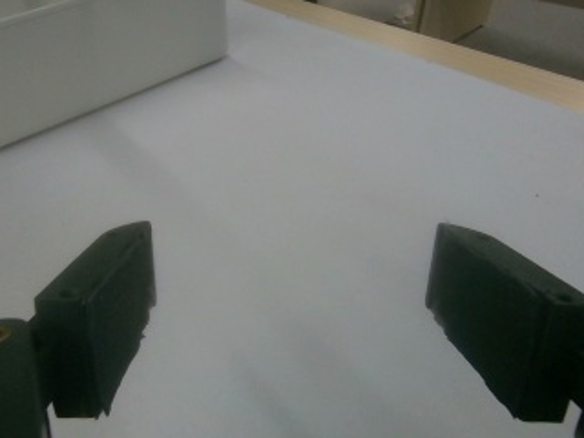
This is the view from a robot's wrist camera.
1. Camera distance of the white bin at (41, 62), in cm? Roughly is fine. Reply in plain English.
Depth: 30 cm.
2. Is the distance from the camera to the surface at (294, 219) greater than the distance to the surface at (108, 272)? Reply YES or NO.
YES
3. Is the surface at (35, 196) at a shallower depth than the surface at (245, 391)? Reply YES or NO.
NO
